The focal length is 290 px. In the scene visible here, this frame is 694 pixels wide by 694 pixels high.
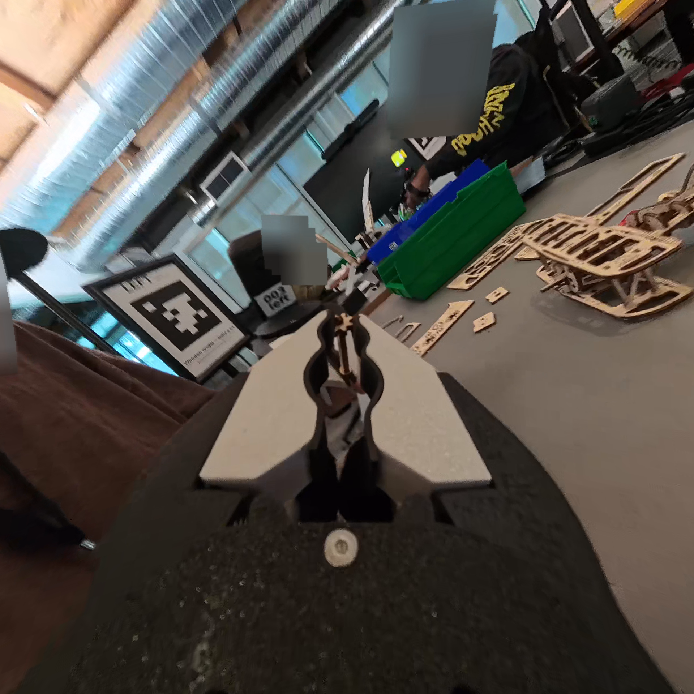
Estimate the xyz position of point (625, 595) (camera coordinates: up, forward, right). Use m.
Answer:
(-0.099, 0.116, 0.111)

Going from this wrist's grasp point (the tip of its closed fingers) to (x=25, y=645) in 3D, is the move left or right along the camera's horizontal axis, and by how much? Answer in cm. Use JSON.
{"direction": "left", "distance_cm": 17.9}

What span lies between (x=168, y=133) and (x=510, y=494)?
395.1 cm

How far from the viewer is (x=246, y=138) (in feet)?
14.49

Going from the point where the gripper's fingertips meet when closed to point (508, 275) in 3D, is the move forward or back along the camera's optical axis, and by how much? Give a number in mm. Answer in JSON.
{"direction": "forward", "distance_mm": 261}

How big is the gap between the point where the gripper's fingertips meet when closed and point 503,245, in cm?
48.0

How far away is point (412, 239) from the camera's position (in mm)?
759

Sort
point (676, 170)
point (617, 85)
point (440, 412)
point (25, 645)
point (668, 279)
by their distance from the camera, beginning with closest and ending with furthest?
1. point (440, 412)
2. point (25, 645)
3. point (668, 279)
4. point (676, 170)
5. point (617, 85)

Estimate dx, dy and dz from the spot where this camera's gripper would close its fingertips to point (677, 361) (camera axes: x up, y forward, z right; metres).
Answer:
(-0.023, 0.016, 0.192)

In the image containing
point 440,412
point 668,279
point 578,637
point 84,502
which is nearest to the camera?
point 578,637

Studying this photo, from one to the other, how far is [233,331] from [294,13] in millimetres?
3585

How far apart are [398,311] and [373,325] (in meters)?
0.59

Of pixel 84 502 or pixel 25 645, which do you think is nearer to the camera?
pixel 25 645

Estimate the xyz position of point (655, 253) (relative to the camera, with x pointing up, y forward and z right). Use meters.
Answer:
(0.060, 0.187, 0.198)

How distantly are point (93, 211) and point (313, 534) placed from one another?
4250mm

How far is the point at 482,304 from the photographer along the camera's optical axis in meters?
0.41

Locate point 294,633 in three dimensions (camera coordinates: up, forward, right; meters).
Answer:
(-0.040, 0.041, -0.007)

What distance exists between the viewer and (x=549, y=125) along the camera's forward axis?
1.10 m

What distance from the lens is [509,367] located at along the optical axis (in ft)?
0.87

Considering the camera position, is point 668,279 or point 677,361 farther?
point 668,279

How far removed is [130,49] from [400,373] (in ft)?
10.80

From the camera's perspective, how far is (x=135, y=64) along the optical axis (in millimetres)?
2124

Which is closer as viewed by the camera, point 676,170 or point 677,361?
point 677,361

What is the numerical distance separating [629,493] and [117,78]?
11.085 feet

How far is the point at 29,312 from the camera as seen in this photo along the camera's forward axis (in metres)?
2.93

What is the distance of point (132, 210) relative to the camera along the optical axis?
3.14m

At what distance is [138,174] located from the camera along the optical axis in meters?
2.94
